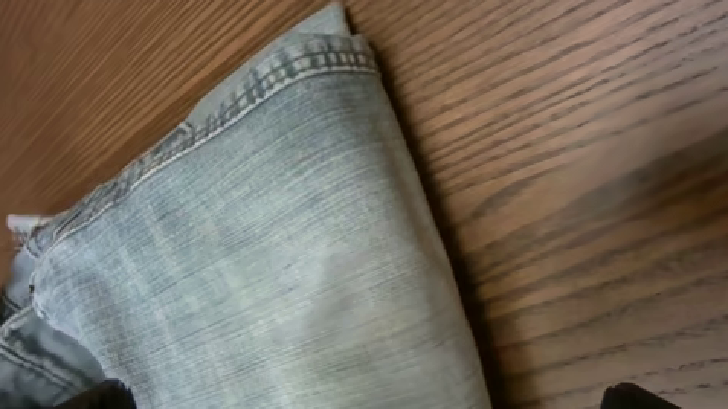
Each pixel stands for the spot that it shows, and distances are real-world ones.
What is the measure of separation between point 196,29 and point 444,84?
0.126m

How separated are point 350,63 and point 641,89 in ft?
0.276

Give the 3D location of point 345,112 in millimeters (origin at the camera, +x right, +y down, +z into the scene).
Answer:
(-6, -28, 152)

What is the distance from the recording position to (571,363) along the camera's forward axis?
0.510 feet

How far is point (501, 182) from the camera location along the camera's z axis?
16.1 centimetres

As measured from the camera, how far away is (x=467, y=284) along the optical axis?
6.76 inches

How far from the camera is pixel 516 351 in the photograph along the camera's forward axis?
0.542 feet

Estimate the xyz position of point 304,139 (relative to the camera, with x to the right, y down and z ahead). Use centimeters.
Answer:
(-1.8, -2.0, 15.3)

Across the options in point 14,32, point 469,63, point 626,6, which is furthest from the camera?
point 14,32

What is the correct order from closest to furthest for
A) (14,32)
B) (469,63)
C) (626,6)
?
(626,6)
(469,63)
(14,32)

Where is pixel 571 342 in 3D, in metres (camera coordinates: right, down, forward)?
(0.066, 0.044, 0.155)

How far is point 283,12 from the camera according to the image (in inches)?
7.88

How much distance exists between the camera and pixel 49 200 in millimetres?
322

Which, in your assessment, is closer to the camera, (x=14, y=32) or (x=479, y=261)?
(x=479, y=261)

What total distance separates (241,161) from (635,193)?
0.120 m

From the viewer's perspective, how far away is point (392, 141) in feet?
0.521

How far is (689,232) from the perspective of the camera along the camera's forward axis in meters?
0.135

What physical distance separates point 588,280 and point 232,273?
4.62 inches

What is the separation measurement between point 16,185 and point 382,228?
0.316 metres

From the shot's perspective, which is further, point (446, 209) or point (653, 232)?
point (446, 209)

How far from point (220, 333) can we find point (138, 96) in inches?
5.61

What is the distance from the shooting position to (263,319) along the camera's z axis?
17.1 cm
